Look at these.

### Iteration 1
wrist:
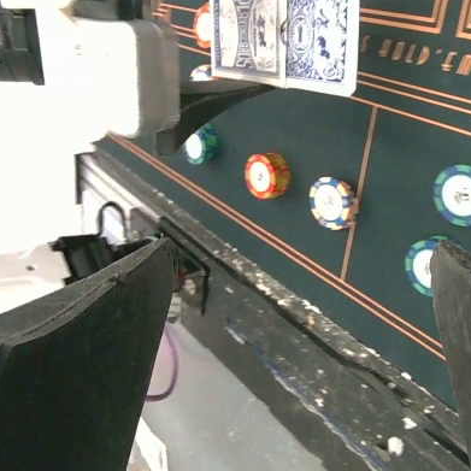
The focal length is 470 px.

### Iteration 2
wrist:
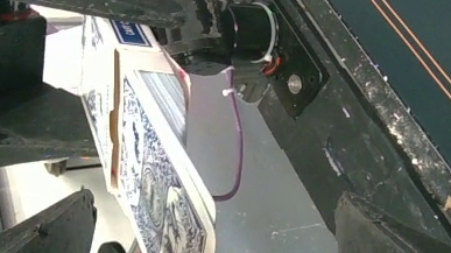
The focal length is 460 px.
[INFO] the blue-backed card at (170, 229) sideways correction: 13 millimetres to the left.
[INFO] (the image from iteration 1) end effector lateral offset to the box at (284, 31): 11 millimetres to the left.
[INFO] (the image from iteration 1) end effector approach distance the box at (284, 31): 176 millimetres.
